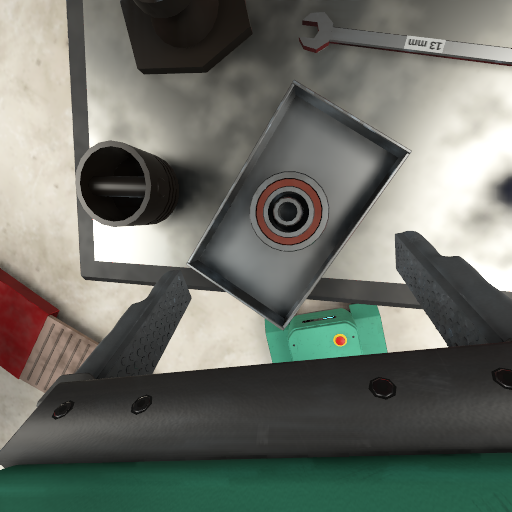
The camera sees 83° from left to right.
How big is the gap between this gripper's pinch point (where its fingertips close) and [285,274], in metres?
0.15

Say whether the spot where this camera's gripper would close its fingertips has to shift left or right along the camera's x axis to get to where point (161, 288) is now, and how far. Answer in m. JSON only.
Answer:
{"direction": "left", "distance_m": 0.061}

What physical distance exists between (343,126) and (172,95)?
7.05 inches

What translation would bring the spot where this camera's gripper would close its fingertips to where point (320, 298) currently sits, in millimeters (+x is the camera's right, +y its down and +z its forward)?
(55, 39, 155)

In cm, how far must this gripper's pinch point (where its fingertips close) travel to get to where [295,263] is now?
15.0

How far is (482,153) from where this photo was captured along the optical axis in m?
0.26

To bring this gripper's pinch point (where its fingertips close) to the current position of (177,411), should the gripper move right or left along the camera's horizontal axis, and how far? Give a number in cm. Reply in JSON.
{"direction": "left", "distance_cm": 3.1}

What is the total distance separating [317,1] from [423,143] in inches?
6.45

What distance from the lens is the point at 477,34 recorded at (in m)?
0.25

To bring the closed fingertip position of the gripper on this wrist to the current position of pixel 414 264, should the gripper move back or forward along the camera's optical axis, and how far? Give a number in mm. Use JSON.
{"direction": "back", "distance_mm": 38}

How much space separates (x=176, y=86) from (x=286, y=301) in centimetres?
25.4

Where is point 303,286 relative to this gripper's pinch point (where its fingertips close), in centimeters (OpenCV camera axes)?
(3.5, 2.5, 14.9)

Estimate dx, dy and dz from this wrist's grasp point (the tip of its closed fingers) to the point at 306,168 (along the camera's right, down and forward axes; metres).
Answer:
(0.036, -0.094, 0.132)

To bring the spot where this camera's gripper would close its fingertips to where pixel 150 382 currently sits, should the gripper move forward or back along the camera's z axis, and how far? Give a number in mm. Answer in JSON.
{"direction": "back", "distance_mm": 83}

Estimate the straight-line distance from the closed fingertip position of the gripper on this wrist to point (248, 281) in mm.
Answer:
162

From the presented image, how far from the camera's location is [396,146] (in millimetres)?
246

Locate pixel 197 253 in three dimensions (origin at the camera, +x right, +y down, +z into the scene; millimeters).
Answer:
(-61, -3, 298)

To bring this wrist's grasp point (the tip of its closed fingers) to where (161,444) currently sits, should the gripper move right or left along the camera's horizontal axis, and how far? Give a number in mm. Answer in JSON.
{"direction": "left", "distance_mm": 32}

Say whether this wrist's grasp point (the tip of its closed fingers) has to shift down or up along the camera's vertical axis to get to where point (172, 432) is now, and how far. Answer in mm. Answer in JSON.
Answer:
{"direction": "down", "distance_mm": 27}

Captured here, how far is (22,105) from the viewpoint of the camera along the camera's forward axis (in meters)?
1.40
